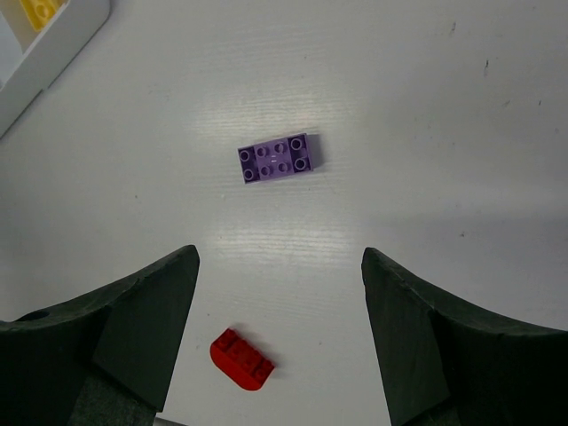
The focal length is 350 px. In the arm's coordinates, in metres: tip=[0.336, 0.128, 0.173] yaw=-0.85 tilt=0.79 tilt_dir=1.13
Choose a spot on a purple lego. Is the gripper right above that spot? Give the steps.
Purple lego: at (277, 158)
Spot straight below the gripper: (357, 203)
Gap right in the picture ≈ -0.064 m
Gap up in the picture ≈ 0.038 m
Picture right, in the arm's axes = (cos(yaw), sin(yaw)) = (cos(-0.85), sin(-0.85)) = (0.660, -0.751)
Picture up, in the arm's axes = (-sin(yaw), cos(yaw)) = (0.751, 0.660)
Move = gap right × picture right + gap up × picture up = -0.064 × (0.660, -0.751) + 0.038 × (0.751, 0.660) = (-0.014, 0.073) m
New position = tip + move = (0.336, 0.128) + (-0.014, 0.073) = (0.322, 0.201) m
Distance to move = √((-0.014)² + 0.073²) = 0.074 m
Lined up (within 0.02 m)? 0.074 ≥ 0.02, so no
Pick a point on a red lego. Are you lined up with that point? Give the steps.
Red lego: at (241, 358)
Spot straight below the gripper: (357, 203)
Gap right in the picture ≈ -0.105 m
Gap up in the picture ≈ -0.157 m
Picture right, in the arm's axes = (cos(yaw), sin(yaw)) = (cos(-0.85), sin(-0.85)) = (0.660, -0.751)
Picture up, in the arm's axes = (-sin(yaw), cos(yaw)) = (0.751, 0.660)
Move = gap right × picture right + gap up × picture up = -0.105 × (0.660, -0.751) + (-0.157) × (0.751, 0.660) = (-0.187, -0.025) m
New position = tip + move = (0.336, 0.128) + (-0.187, -0.025) = (0.149, 0.103) m
Distance to move = √((-0.187)² + (-0.025)²) = 0.189 m
Lined up (within 0.02 m)? 0.189 ≥ 0.02, so no
